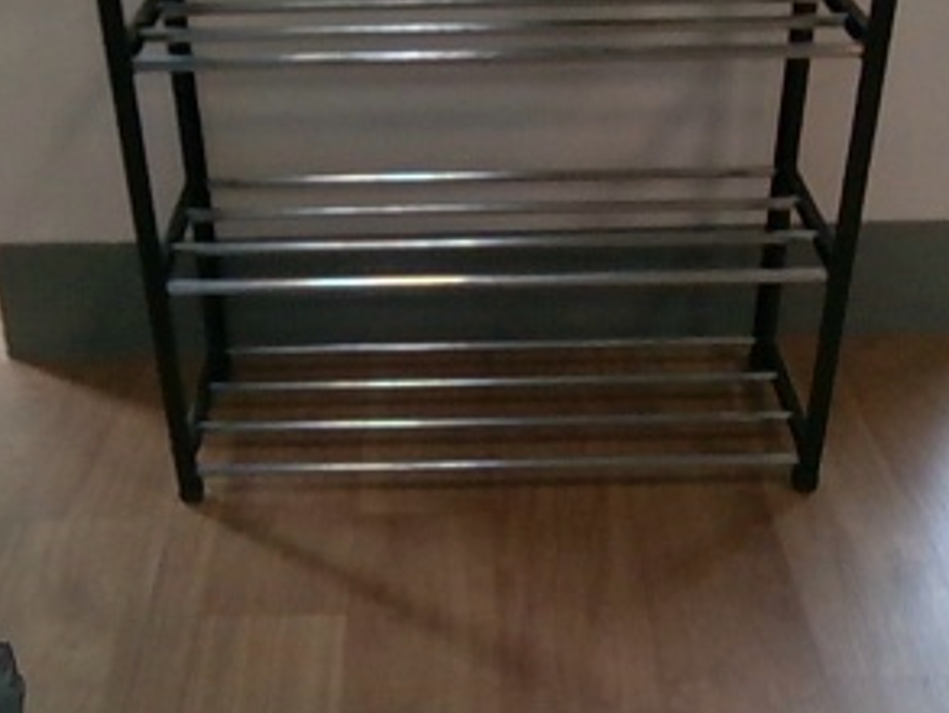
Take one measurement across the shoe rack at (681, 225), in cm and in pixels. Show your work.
Actual size ≈ 50.4 cm
Edges: (109, 69), (889, 51)
Size in the image = √((889 - 109)² + (69 - 51)²) = 780 px
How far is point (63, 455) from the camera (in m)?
1.036
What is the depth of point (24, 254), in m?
1.124
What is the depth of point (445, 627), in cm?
86.4
